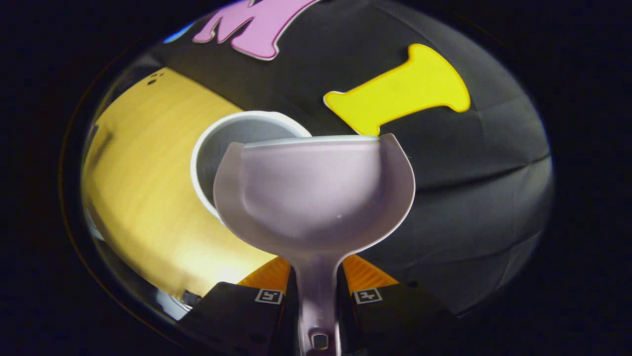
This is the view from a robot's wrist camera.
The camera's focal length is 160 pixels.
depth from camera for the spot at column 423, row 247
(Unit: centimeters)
The spot at column 423, row 247 sits about 41.6 cm away.

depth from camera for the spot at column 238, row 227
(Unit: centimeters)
The spot at column 238, row 227 sits about 12.1 cm away.

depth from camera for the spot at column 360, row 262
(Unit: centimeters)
The spot at column 360, row 262 sits about 10.5 cm away.

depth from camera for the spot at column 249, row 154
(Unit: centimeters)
The spot at column 249, row 154 sits about 17.1 cm away.

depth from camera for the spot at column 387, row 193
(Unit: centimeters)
The spot at column 387, row 193 sits about 15.4 cm away.

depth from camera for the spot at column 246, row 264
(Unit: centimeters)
The spot at column 246, row 264 sits about 32.7 cm away.

